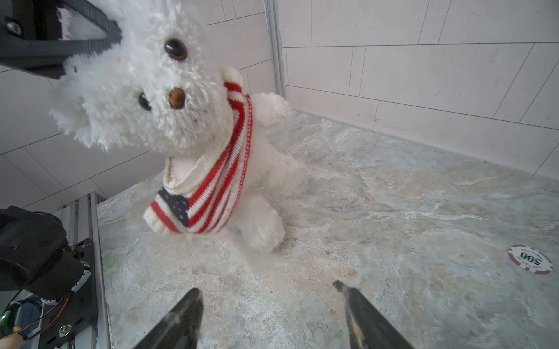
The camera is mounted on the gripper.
point (228, 277) depth (from camera): 0.325 m.
the striped knit sweater near (205, 187) depth (from camera): 0.198 m.
the teddy bear near (145, 90) depth (from camera): 0.152 m.
point (199, 84) depth (from camera): 0.159 m.
